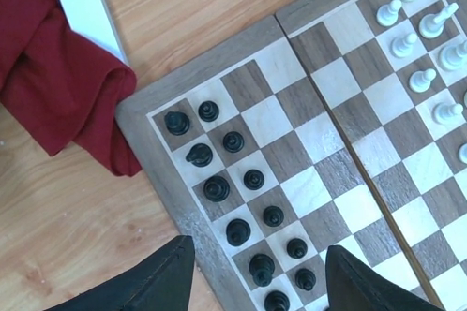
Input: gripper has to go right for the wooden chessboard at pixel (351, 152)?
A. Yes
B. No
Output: A.
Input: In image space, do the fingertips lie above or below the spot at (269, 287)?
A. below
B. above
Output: B.
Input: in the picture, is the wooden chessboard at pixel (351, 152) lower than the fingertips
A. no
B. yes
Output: A.
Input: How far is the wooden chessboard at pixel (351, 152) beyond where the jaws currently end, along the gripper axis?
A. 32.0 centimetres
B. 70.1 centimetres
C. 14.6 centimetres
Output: C.
